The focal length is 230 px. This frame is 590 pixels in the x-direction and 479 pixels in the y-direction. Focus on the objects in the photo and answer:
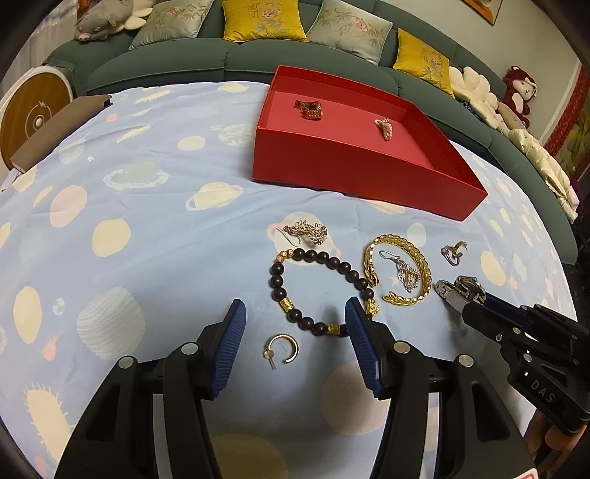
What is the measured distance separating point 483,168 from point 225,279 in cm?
56.8

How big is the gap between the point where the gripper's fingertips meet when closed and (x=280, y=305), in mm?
9

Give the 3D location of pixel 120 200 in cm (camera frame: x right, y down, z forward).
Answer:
(-14.6, -3.9, 14.5)

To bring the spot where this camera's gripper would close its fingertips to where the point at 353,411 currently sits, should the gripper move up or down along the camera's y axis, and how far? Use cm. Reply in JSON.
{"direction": "down", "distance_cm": 5.8}

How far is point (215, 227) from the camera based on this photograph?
0.150 metres

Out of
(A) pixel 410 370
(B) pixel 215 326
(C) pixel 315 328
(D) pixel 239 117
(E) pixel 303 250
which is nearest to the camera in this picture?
(A) pixel 410 370

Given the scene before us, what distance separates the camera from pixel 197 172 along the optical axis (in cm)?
17.7

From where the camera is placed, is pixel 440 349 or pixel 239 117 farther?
pixel 239 117

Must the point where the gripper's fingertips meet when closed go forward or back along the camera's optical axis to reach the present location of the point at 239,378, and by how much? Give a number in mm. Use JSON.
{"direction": "back", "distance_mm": 27}

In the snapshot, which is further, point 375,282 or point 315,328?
point 375,282

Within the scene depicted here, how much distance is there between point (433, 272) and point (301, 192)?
13.1cm

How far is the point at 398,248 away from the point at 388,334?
10.3 centimetres

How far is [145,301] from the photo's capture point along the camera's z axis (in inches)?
4.42

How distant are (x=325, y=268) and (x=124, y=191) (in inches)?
7.00

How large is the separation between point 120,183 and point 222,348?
7.00 inches

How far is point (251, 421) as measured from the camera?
91 millimetres

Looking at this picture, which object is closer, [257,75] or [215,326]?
[215,326]

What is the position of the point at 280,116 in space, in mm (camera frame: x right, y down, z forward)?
(-21, -164, 254)

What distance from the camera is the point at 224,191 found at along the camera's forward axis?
0.170 metres

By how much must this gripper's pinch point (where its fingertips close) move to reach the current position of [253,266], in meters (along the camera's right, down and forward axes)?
(-0.026, -0.023, 0.011)

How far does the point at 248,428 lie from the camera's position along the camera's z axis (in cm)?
8.9

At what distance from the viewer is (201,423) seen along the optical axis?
46 mm

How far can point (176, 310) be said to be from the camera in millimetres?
115

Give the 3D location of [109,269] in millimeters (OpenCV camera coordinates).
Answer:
(-125, 15, 115)

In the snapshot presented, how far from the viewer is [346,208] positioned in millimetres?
182

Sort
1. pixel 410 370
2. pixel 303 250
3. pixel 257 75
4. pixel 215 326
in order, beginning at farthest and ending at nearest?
pixel 257 75
pixel 303 250
pixel 215 326
pixel 410 370

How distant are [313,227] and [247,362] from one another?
0.102 meters
